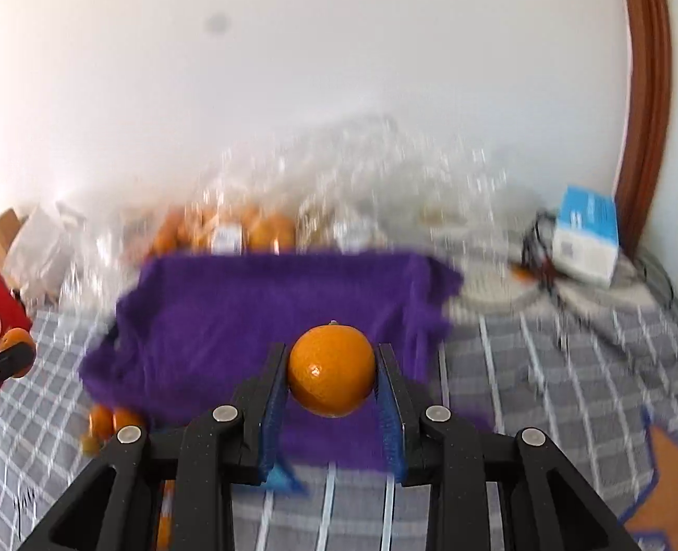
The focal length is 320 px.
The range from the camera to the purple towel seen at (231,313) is 33.6 cm.
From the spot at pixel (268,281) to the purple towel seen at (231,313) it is 5.7 cm.
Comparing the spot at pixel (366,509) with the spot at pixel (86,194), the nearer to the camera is the spot at pixel (366,509).
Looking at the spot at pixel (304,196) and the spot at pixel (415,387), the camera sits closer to the spot at pixel (415,387).
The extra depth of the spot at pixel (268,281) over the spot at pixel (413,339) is 11.4 cm.
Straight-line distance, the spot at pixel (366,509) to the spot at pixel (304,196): 37.1 cm.
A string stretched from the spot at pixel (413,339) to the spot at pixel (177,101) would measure 47.8 cm.
